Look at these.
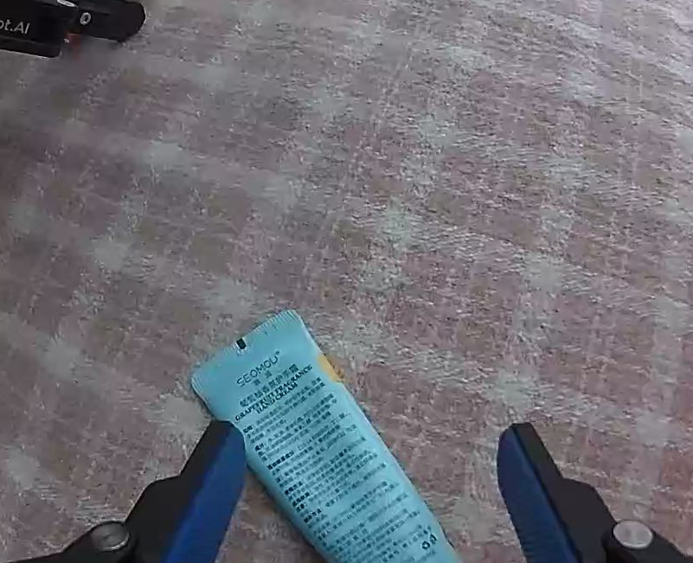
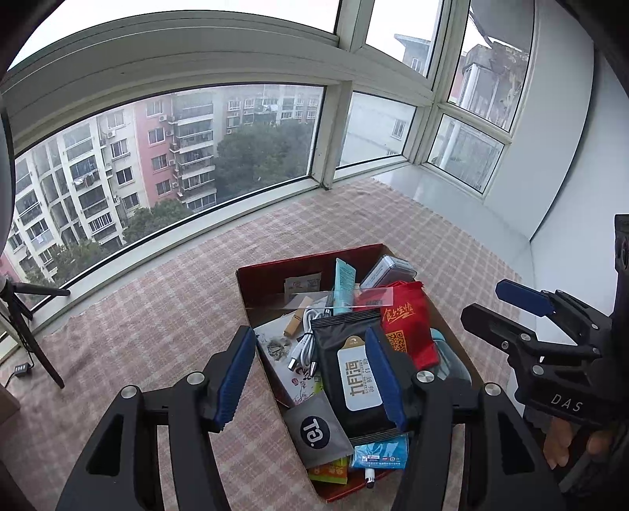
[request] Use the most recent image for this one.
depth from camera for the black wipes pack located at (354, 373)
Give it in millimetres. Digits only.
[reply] 228
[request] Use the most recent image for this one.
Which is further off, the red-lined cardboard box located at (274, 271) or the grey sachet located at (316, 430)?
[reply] red-lined cardboard box
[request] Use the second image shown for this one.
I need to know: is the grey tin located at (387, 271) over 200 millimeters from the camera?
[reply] yep
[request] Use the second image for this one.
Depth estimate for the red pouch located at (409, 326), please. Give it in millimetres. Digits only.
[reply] 247
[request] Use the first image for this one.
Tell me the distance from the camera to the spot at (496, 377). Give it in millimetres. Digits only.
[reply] 149
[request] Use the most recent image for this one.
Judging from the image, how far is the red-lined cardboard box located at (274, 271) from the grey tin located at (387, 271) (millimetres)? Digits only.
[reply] 157
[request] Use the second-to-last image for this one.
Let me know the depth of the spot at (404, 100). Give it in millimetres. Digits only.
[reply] 184
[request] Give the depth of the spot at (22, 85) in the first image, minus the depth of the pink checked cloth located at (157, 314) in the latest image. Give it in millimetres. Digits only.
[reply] -136
